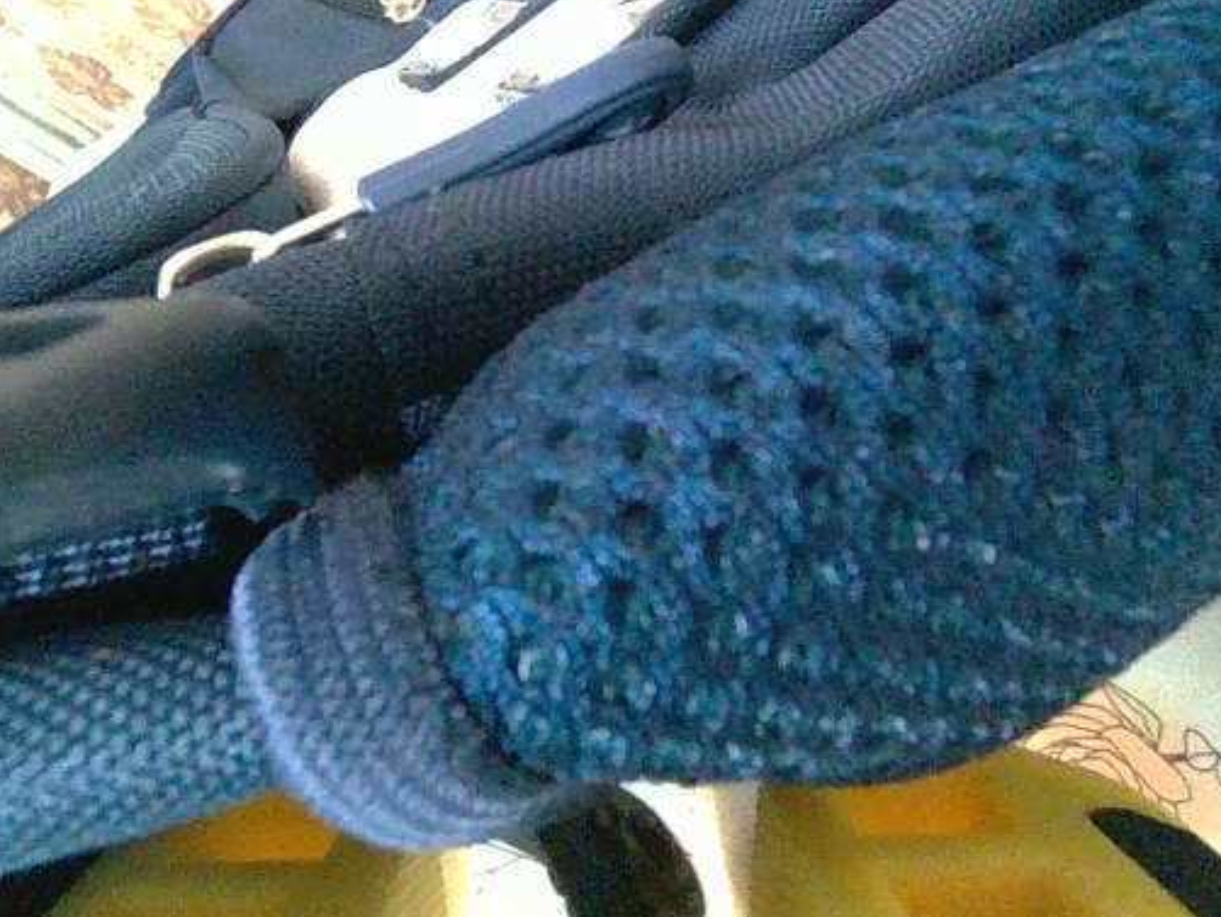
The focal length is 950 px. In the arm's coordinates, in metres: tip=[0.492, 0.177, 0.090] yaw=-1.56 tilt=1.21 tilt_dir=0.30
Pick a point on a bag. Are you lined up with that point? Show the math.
Bag: at (49, 458)
Where the gripper would land if it went straight down: (595, 711)
Gap right in the picture ~ 0.009 m (measured in the arm's xy plane; from this camera angle, the point appears left of the landing spot)
Gap up in the picture ~ -0.003 m
Picture right, in the arm's axes = (cos(yaw), sin(yaw)) = (cos(-1.56), sin(-1.56)) = (0.011, -1.000)
Picture up, in the arm's axes = (-sin(yaw), cos(yaw)) = (1.000, 0.011)
Move = gap right * picture right + gap up * picture up = 0.009 * (0.011, -1.000) + (-0.003) * (1.000, 0.011) = (-0.003, -0.009) m
Target = tip + move = (0.492, 0.177) + (-0.003, -0.009) = (0.489, 0.168) m
Length of the move = sqrt((-0.003)**2 + (-0.009)**2) = 0.009 m
Lined up (within 0.02 m)? 0.009 < 0.02, so yes
